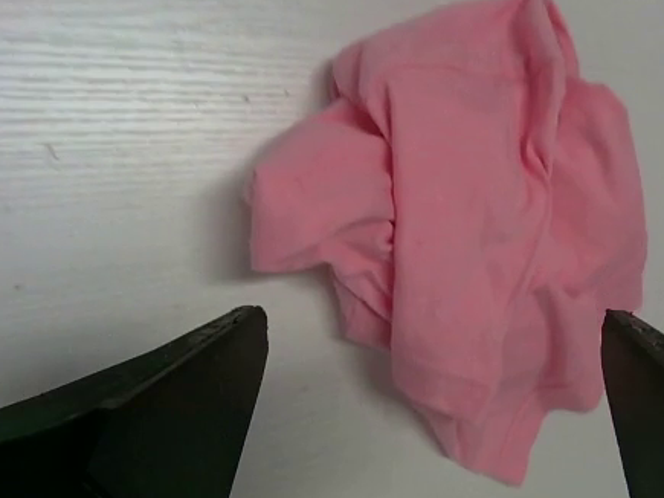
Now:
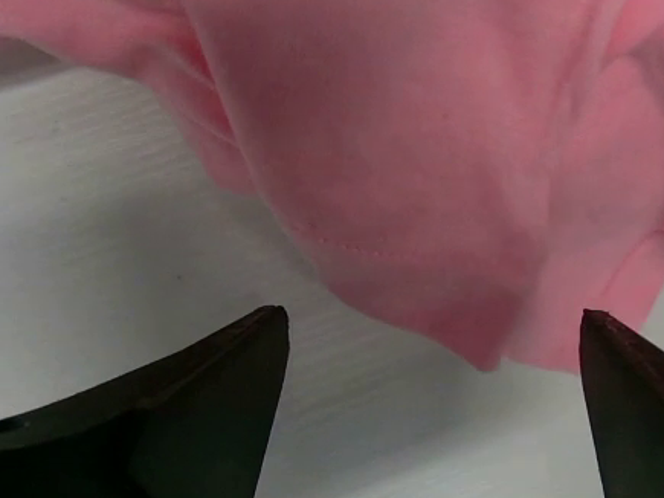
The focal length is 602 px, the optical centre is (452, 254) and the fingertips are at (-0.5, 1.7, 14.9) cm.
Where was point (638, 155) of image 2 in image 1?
[534, 338]
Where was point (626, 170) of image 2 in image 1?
[528, 345]
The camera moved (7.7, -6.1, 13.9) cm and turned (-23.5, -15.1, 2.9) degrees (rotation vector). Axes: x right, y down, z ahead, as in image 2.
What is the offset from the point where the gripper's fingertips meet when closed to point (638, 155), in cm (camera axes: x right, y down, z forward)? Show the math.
Same point in image 1: (534, 338)
Lens distortion: small
With the camera's turn undone = (534, 338) rotated by (23.5, 15.1, -2.9) degrees = (711, 72)
Parallax in y = 72 − 155 = -83 px
Pixels from centre = 72 − 254 = -182 px
Depth = (focal length × move down − pixels from centre × move ahead) ÷ parallax = (602 × (-6.1) − (-182) × 13.9) ÷ (-83) = (-3672.2 − (-2529.8)) ÷ (-83) = -1142.4 ÷ (-83) = 13.8 cm
Right of the camera = (x − centre x) × depth ÷ focal length = (638 − 452) × 13.8 ÷ 602 = 4.3 cm
Down from the camera = (y − centre y) × depth ÷ focal length = (155 − 254) × 13.8 ÷ 602 = -2.3 cm
Offset = (right, down, depth) − fingertips = (4.3, -2.3, 13.8) − (-0.5, 1.7, 14.9) = (4.8, -4.0, -1.1) cm
Would closing now pinch that exact spot? no
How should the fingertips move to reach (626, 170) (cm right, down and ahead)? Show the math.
Same point in image 1: (528, 345)
Lens distortion: small
With the camera's turn undone = (528, 345) rotated by (23.5, 15.1, -2.9) degrees = (704, 81)
Parallax in y = 81 − 170 = -89 px
Pixels from centre = 81 − 254 = -173 px
Depth = (focal length × move down − pixels from centre × move ahead) ÷ parallax = (602 × (-6.1) − (-173) × 13.9) ÷ (-89) = (-3672.2 − (-2404.7)) ÷ (-89) = -1267.5 ÷ (-89) = 14.2 cm
Right of the camera = (x − centre x) × depth ÷ focal length = (626 − 452) × 14.2 ÷ 602 = 4.1 cm
Down from the camera = (y − centre y) × depth ÷ focal length = (170 − 254) × 14.2 ÷ 602 = -2.0 cm
Offset = (right, down, depth) − fingertips = (4.1, -2.0, 14.2) − (-0.5, 1.7, 14.9) = (4.6, -3.7, -0.7) cm
Would closing now pinch that exact spot? no
